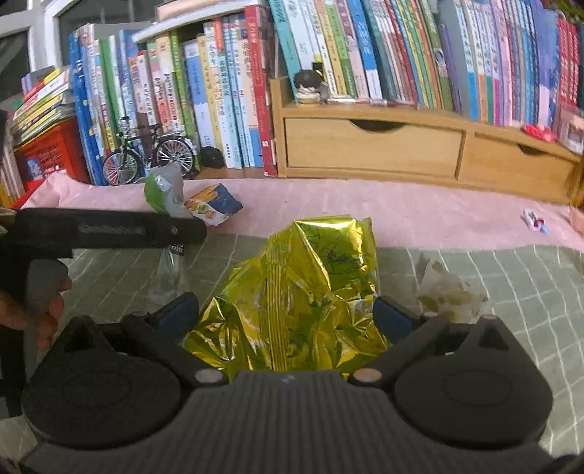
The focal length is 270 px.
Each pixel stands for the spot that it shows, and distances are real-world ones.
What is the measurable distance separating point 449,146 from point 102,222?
1.202 ft

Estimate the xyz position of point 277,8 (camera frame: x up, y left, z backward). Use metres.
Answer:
(0.291, 0.012, -0.266)

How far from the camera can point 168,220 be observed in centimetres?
16.2

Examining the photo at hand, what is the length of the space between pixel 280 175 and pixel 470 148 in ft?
0.85

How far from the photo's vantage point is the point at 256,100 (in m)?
0.32

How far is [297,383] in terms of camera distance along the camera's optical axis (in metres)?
0.05

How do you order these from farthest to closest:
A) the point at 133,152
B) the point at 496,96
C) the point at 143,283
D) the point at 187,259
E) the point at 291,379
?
1. the point at 133,152
2. the point at 496,96
3. the point at 187,259
4. the point at 143,283
5. the point at 291,379

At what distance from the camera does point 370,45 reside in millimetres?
292

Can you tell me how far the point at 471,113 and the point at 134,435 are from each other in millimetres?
412

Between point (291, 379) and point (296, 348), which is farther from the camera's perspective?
point (296, 348)

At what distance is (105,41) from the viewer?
0.28 m

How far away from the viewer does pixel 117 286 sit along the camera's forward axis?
7.73 inches

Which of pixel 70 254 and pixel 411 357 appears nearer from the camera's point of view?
pixel 411 357

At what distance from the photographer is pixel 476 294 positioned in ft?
0.42

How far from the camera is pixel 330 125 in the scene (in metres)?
0.32

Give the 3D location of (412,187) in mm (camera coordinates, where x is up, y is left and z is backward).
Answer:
(54, -152, -303)

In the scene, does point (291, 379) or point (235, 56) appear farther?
point (235, 56)

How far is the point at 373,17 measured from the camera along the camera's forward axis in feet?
0.89

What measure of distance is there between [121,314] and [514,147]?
480 millimetres

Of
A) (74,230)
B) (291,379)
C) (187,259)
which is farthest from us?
(187,259)

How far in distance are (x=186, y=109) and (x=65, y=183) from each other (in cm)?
27.4

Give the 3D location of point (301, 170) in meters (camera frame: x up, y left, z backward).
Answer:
(0.081, -0.018, -0.349)

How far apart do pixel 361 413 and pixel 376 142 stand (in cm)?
32.3
